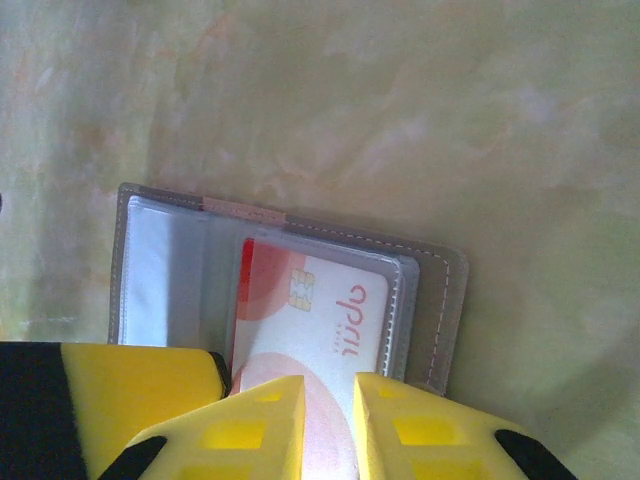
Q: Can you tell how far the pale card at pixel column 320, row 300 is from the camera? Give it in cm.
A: It's roughly 10.9 centimetres from the lens.
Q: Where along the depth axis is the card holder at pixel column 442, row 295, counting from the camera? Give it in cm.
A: It's 10.0 centimetres away.
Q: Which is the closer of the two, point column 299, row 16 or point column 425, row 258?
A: Going with point column 425, row 258.
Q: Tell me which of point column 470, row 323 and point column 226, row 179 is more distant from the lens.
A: I'd go with point column 226, row 179.
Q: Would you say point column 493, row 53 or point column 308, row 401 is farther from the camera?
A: Point column 308, row 401 is farther.
